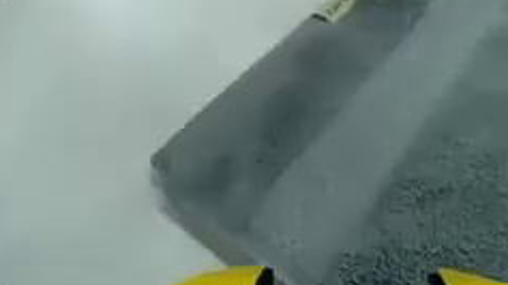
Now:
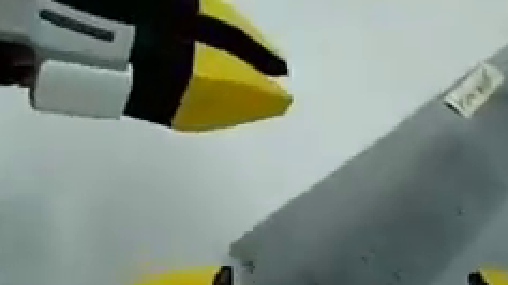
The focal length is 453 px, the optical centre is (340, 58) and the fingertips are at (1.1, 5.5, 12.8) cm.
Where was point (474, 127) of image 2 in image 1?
[340, 28]
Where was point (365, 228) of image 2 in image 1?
[253, 122]
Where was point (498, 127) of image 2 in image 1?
[362, 24]
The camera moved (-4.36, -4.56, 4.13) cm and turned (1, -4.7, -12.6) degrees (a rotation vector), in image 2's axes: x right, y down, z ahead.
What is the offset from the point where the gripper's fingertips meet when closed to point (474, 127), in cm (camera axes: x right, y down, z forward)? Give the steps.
Same point in image 1: (340, 28)
Lens distortion: small
Without the rotation = (340, 28) rotated by (-1, 4.7, 12.6) degrees = (383, 41)
Parallax in x = 383 - 474 = -91 px
Pixels from centre = 383 - 340 = 43 px
Depth = (focal length × move right - pixels from centre × move ahead) / parallax = (453 × (-4.36) - 43 × 4.13) / (-91) = (-1975.08 - 177.59) / (-91) = -2152.67 / (-91) = 23.7 cm
Right of the camera ≈ 7.3 cm
Down from the camera ≈ 3.7 cm
Offset = (right, down, depth) - fingertips = (7.3, 3.7, 23.7) - (1.1, 5.5, 12.8) = (6.2, -1.8, 10.9) cm
Between the fingers? no
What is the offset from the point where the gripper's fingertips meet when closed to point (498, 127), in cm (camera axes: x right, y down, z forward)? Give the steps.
Same point in image 1: (362, 24)
Lens distortion: too large to triangulate
Depth ≈ 22.6 cm
Right of the camera ≈ 8.3 cm
Down from the camera ≈ 3.6 cm
Offset = (right, down, depth) - fingertips = (8.3, 3.6, 22.6) - (1.1, 5.5, 12.8) = (7.2, -1.9, 9.8) cm
Between the fingers? no
